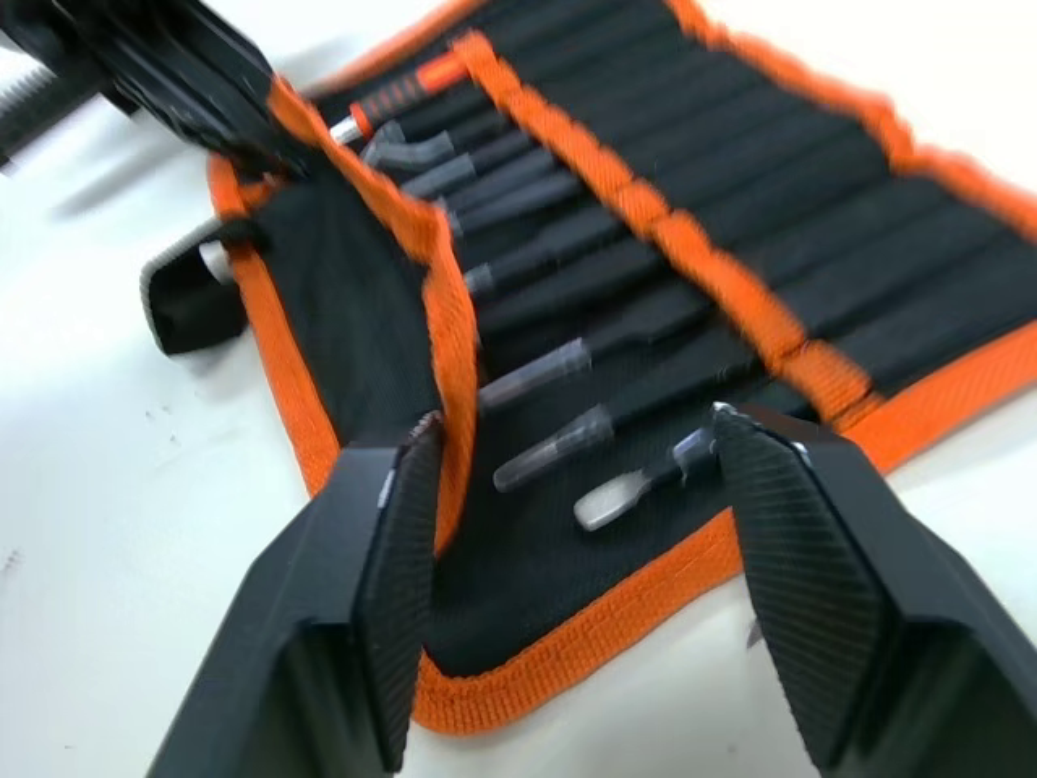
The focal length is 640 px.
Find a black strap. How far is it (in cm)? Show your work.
Position in the image: (192, 308)
Edges: (193, 234), (220, 342)
Apparent size = √((220 - 193)² + (342 - 234)²) = 111 px
Actual size ≈ 2.9 cm
Depth = focal length × actual size / apparent size = 640 × 2.9 / 111 = 16.7 cm
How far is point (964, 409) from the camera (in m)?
0.113
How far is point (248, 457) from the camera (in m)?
0.143
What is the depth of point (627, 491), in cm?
11.9
